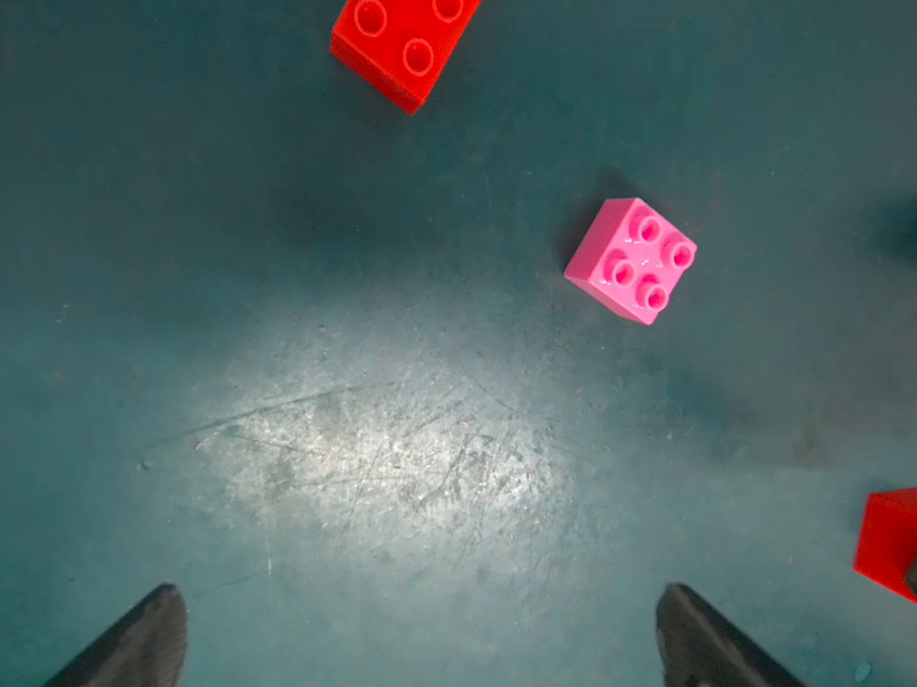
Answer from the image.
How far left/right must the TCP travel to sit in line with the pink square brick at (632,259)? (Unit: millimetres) right 74 mm
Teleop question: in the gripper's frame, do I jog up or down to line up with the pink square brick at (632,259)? up
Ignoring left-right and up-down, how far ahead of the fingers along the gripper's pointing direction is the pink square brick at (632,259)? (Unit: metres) ~0.100 m
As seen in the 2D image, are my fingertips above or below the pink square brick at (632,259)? below
